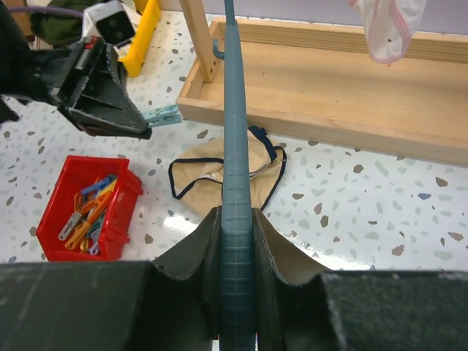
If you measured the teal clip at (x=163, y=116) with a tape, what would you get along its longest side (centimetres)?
3.9 cm.

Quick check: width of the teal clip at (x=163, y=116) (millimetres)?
19 mm.

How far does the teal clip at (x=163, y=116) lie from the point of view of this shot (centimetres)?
32.3 cm.

